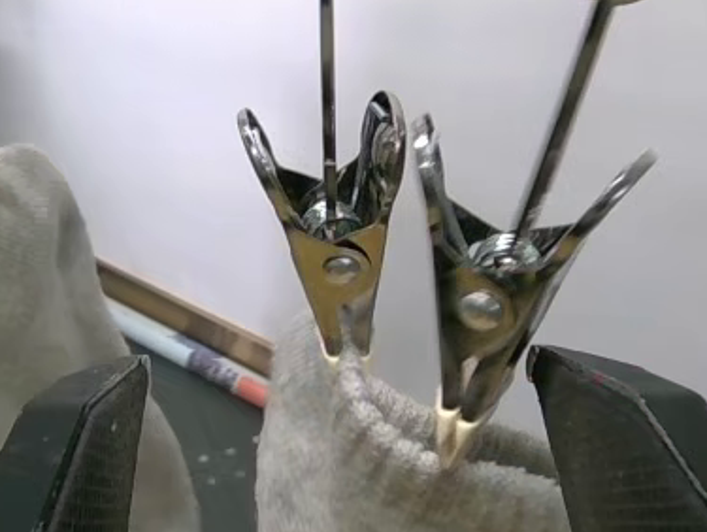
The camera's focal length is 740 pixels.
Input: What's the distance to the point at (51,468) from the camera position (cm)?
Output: 6.8 cm.
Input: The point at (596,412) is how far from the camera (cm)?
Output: 9.0 cm.
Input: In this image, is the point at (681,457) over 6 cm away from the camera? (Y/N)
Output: Y.
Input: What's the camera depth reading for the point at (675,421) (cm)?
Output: 7.9 cm.
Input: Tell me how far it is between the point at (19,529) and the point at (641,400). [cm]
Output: 6.4 cm.
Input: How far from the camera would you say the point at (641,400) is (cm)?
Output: 8.2 cm.
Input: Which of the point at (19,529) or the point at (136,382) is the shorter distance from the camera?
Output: The point at (19,529).
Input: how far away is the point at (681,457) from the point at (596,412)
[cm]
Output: 1.7 cm.
